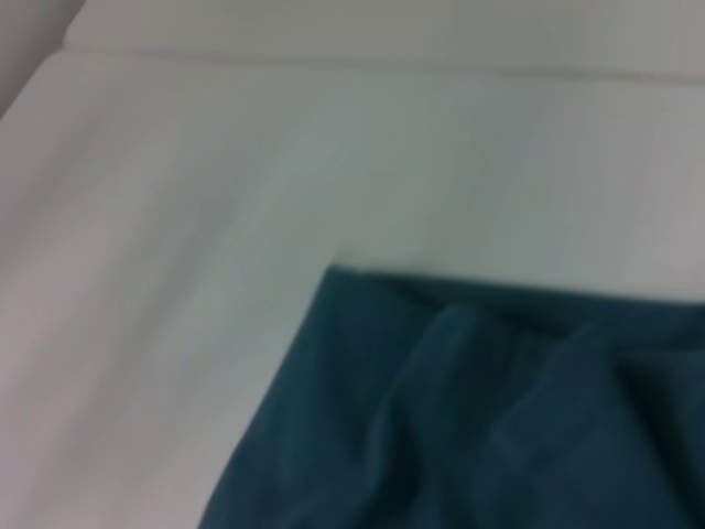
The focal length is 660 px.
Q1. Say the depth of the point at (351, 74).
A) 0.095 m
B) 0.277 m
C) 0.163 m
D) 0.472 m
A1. D

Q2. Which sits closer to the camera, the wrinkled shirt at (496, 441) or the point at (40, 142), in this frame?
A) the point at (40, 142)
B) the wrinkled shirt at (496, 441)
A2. B

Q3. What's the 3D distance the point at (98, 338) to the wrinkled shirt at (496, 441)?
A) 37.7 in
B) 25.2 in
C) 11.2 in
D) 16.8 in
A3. C

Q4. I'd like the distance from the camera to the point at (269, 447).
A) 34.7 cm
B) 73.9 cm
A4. A

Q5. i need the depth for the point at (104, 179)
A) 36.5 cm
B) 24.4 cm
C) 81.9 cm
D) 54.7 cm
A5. D

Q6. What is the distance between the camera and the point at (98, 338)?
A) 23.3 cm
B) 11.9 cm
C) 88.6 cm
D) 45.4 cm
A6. D

